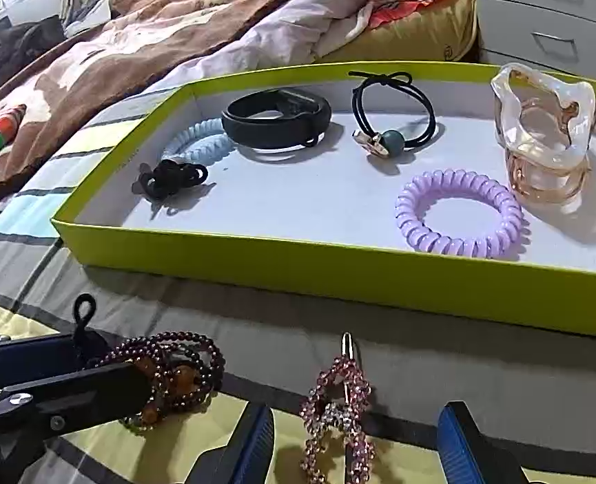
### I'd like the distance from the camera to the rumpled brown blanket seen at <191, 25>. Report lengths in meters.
0.898

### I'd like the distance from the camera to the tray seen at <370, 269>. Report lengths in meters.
0.135

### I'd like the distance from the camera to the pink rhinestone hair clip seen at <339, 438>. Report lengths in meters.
0.118

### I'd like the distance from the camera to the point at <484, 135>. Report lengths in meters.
0.210

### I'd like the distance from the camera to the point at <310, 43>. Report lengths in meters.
0.693

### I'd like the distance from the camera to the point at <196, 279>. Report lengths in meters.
0.182

